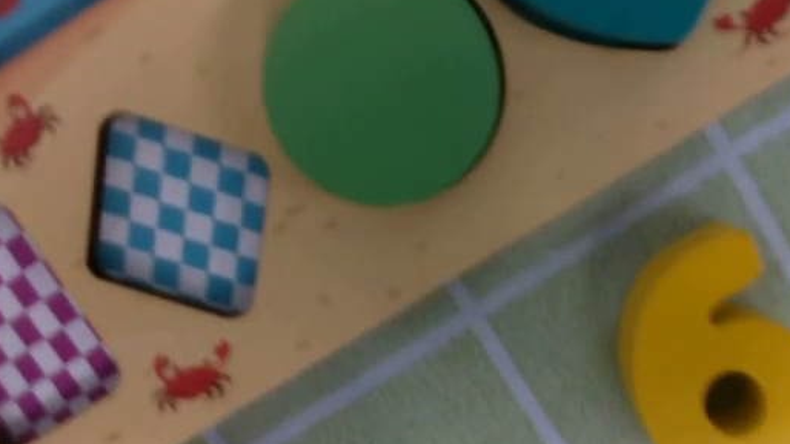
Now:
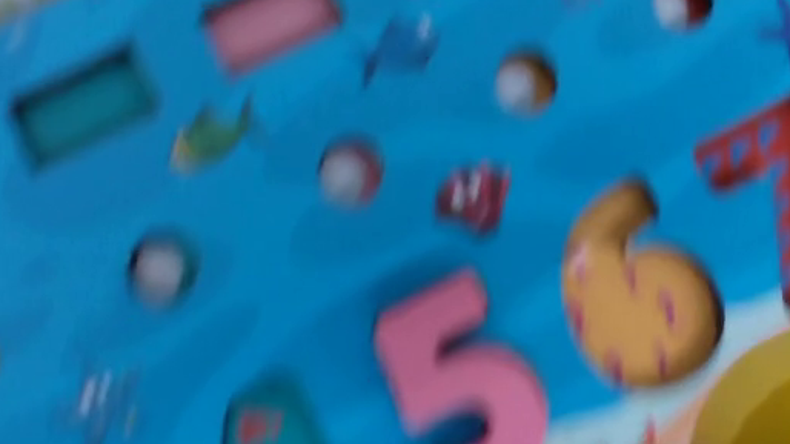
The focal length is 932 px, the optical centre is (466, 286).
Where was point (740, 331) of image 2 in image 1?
out of view
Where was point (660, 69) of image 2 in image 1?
out of view
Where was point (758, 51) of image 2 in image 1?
out of view
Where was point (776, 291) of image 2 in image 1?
out of view
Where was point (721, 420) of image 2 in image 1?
moved
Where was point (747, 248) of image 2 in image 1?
out of view
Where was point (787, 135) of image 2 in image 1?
out of view
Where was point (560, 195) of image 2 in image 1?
out of view
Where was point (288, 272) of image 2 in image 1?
out of view
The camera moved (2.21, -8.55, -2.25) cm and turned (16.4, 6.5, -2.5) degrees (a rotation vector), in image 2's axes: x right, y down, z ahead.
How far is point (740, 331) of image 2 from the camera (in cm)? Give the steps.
Same point in image 1: out of view, so can't triangulate
Depth ≈ 18.6 cm
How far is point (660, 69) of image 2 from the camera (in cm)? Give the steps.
Same point in image 1: out of view, so can't triangulate
Depth ≈ 18.9 cm
